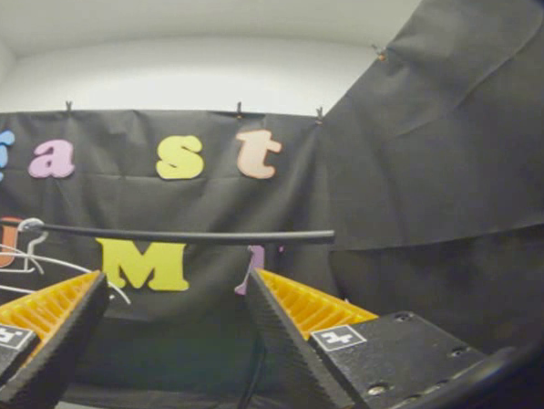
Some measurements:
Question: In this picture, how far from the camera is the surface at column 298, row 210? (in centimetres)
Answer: 111.7 cm

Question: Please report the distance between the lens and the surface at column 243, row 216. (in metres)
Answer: 1.056 m

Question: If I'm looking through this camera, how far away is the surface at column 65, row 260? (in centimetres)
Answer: 84.0 cm

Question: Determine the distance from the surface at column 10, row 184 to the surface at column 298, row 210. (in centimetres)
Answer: 120.7 cm

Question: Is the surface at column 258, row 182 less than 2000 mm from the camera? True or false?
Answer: true

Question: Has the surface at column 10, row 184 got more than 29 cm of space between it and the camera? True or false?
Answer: true

